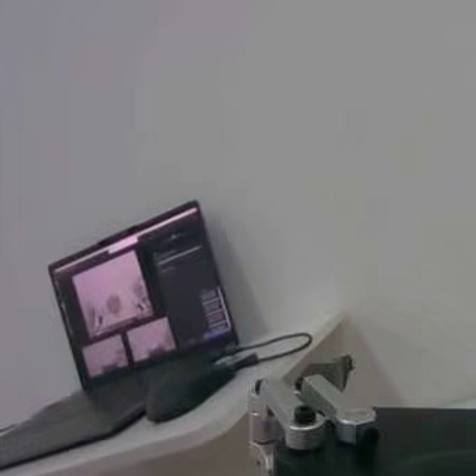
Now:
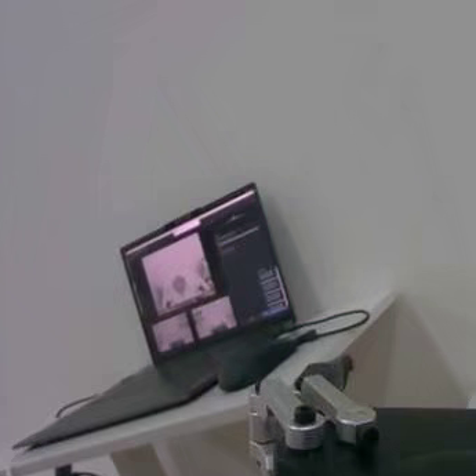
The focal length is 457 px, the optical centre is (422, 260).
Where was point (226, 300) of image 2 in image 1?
[165, 321]
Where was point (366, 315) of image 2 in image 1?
[308, 338]
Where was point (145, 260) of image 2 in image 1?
[76, 278]
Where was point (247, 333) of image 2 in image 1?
[185, 356]
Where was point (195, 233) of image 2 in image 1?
[132, 251]
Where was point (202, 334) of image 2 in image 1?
[137, 357]
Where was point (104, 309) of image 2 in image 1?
[27, 331]
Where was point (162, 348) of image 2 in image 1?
[92, 372]
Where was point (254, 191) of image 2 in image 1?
[196, 208]
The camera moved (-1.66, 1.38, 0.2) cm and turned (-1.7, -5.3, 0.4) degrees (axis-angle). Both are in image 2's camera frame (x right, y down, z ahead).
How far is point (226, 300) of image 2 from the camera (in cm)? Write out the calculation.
In image 1: (165, 321)
Lens distortion: small
Corrected for the turn = (165, 321) rotated by (1.7, 5.3, -0.4) degrees = (219, 306)
Disparity in x = 219 - 226 = -7 px, too small to triangulate
Estimated depth: about 84.7 cm
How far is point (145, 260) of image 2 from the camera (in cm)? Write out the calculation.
In image 1: (76, 278)
Lens distortion: small
Corrected for the turn = (76, 278) rotated by (1.7, 5.3, -0.4) degrees = (139, 266)
Disparity in x = 139 - 145 = -6 px, too small to triangulate
Estimated depth: about 92.0 cm
